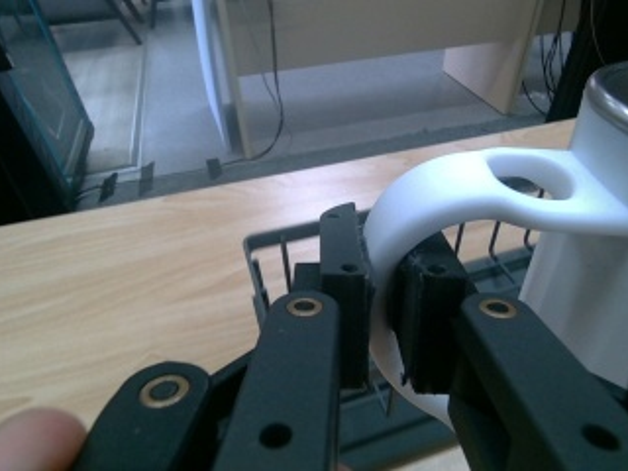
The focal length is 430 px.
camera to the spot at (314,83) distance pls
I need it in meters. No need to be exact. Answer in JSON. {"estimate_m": 2.2}
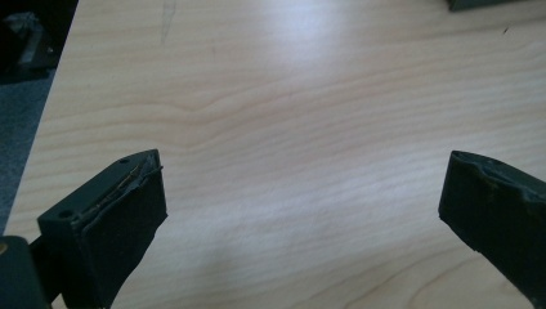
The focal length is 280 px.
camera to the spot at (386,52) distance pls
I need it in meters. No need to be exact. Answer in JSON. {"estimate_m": 0.2}
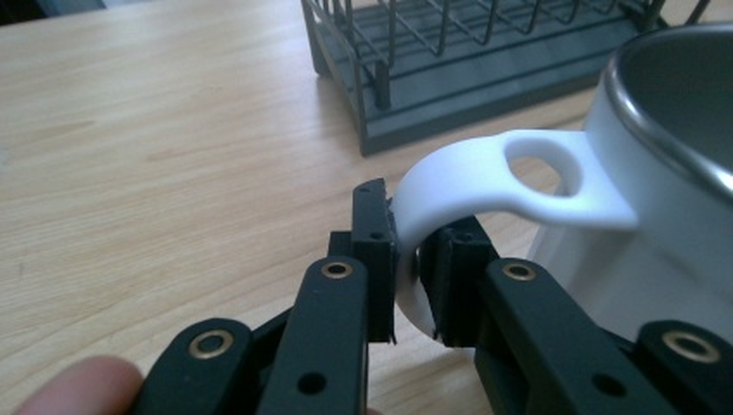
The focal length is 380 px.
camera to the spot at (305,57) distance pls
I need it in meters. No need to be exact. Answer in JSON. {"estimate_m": 0.3}
